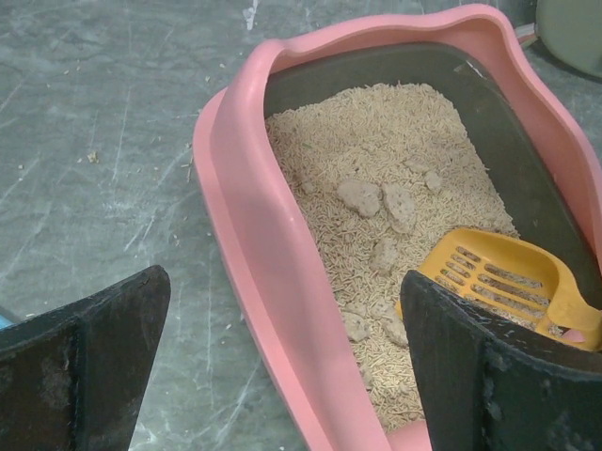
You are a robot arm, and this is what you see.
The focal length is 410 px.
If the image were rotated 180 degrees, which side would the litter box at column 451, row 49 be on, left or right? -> Left
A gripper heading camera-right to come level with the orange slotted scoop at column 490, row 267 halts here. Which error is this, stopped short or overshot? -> Stopped short
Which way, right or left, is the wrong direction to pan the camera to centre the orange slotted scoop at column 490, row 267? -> Left
